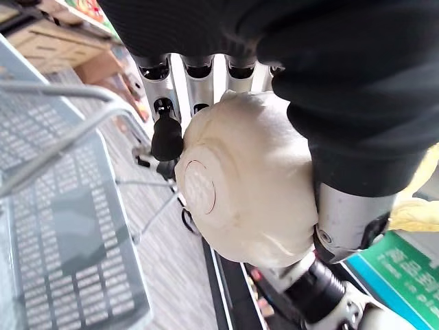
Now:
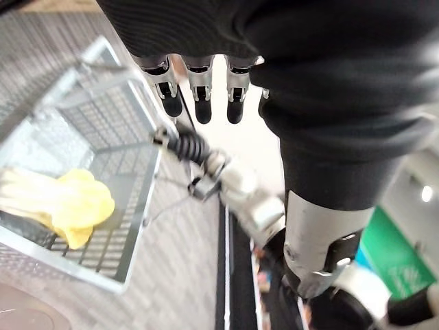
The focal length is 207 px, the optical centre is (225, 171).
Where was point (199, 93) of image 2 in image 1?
moved
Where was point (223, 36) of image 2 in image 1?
on the gripper
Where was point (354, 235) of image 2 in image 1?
moved
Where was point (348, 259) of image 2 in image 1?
moved
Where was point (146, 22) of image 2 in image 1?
on the gripper
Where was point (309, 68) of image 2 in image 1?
on the gripper
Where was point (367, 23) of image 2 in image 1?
on the gripper
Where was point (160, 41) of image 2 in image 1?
on the gripper
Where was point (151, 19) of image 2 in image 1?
on the gripper
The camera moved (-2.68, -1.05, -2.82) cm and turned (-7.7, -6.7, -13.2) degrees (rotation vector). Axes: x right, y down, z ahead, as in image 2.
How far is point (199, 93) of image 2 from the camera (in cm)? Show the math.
Same point in image 1: it moved, so can't triangulate
Depth ≈ 17.1 cm
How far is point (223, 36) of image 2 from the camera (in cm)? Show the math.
Same point in image 1: it moves with the camera, so can't triangulate
Depth ≈ 7.0 cm
